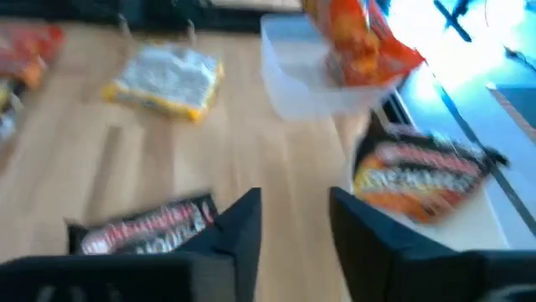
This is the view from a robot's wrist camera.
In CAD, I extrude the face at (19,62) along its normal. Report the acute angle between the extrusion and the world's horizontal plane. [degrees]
82
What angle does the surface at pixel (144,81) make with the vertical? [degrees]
66
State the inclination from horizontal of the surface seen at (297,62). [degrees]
1
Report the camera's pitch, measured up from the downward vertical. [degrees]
36
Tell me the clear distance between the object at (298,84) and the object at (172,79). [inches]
2.2
